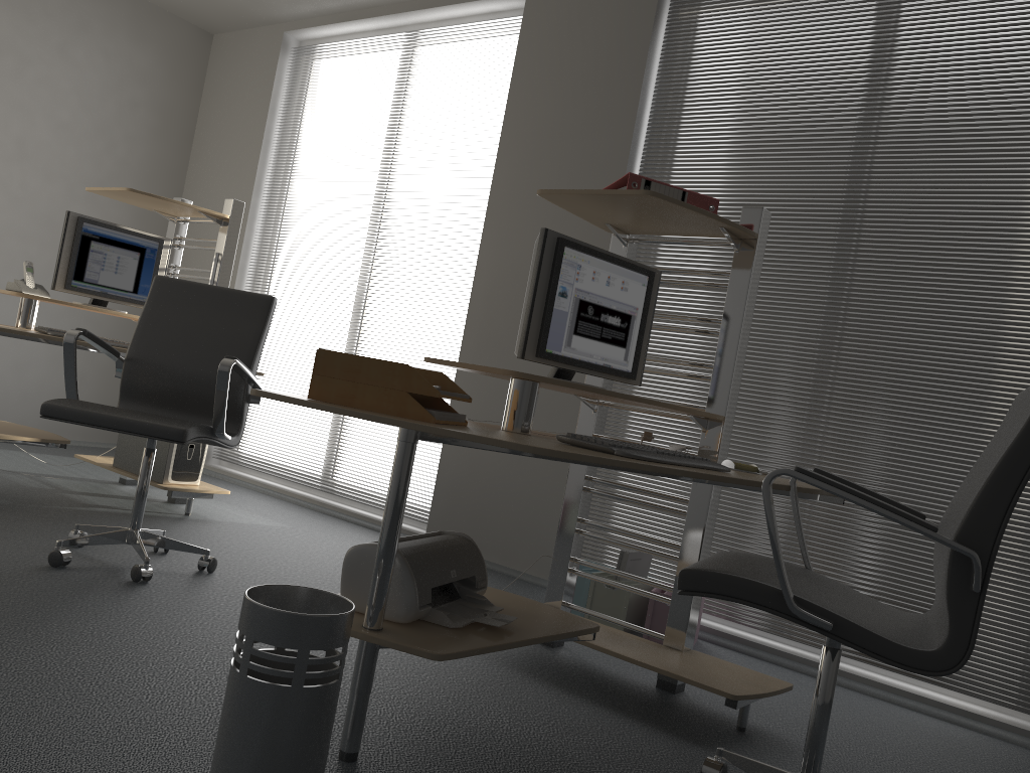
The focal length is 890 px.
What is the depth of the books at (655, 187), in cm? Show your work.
Edge pixels: (613, 182), (718, 205)
Actual span ≈ 34.3 cm
Span in the image = √((718 − 613)² + (205 − 182)²) = 107 px
Depth = focal length × actual span / span in the image = 890 × 34.3 / 107 = 285.3 cm
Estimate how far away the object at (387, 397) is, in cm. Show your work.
Edge pixels: (309, 387), (464, 416)
Actual span ≈ 36.5 cm
Span in the image = √((464 − 309)² + (416 − 387)²) = 158 px
Depth = focal length × actual span / span in the image = 890 × 36.5 / 158 = 205.6 cm
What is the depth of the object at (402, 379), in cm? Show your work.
Edge pixels: (312, 369), (469, 395)
Actual span ≈ 36.9 cm
Span in the image = √((469 − 312)² + (395 − 369)²) = 159 px
Depth = focal length × actual span / span in the image = 890 × 36.9 / 159 = 206.5 cm
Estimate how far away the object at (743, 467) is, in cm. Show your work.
Edge pixels: (720, 463), (760, 469)
Actual span ≈ 11.9 cm
Span in the image = √((760 − 720)² + (469 − 463)²) = 40 px
Depth = focal length × actual span / span in the image = 890 × 11.9 / 40 = 264.8 cm
